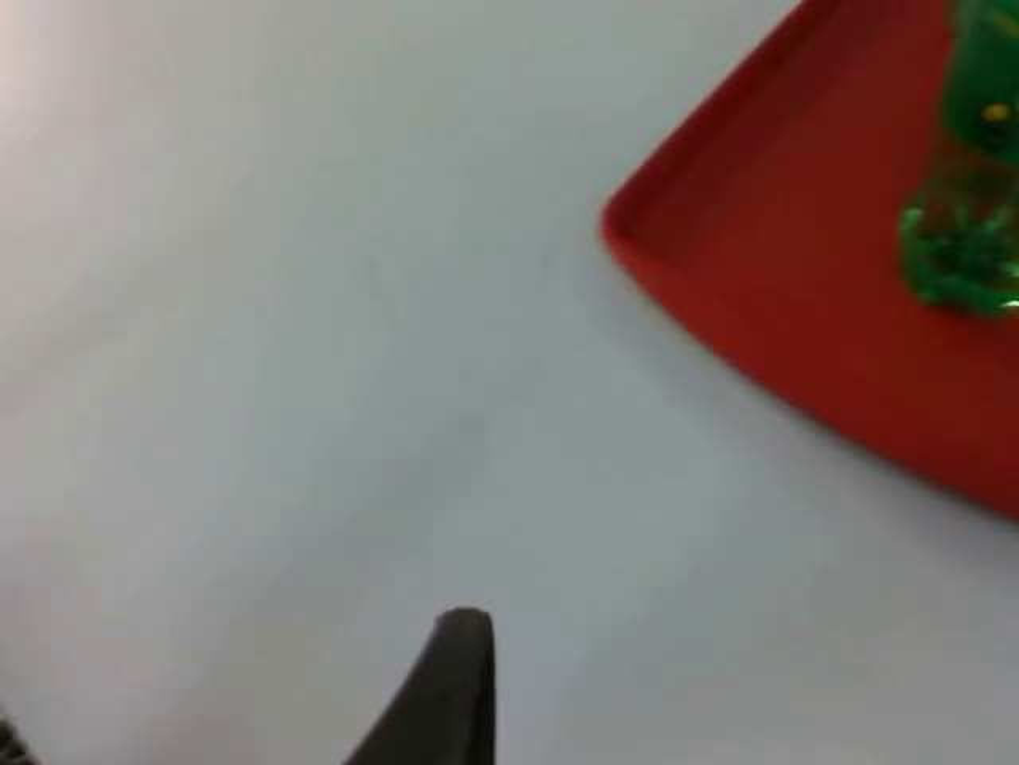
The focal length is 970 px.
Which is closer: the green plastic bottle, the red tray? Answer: green plastic bottle
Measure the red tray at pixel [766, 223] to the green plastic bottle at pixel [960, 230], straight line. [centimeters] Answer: 8.8
